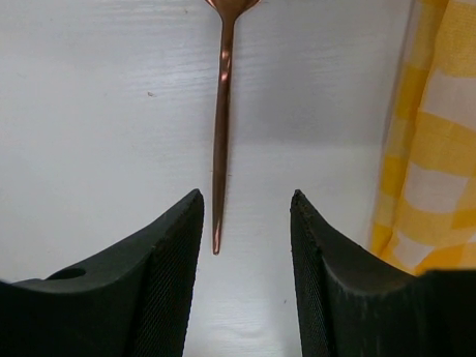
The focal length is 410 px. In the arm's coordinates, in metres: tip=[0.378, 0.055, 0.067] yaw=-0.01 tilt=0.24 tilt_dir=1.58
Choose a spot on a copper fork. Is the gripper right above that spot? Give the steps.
Copper fork: pixel (224, 54)
Going straight down, the gripper lands at: (249, 117)
Offset right in the picture ~ -0.009 m
Offset up in the picture ~ 0.033 m
Picture right, in the arm's axes = (cos(yaw), sin(yaw)) = (cos(-0.01), sin(-0.01)) = (1.000, -0.010)
Picture up, in the arm's axes = (-sin(yaw), cos(yaw)) = (0.010, 1.000)
Move = offset right * picture right + offset up * picture up = -0.009 * (1.000, -0.010) + 0.033 * (0.010, 1.000) = (-0.009, 0.033) m
New position = tip + move = (0.378, 0.055) + (-0.009, 0.033) = (0.369, 0.088) m
Distance to move = sqrt((-0.009)**2 + 0.033**2) = 0.034 m
Lined up (within 0.02 m)? 0.034 >= 0.02, so no
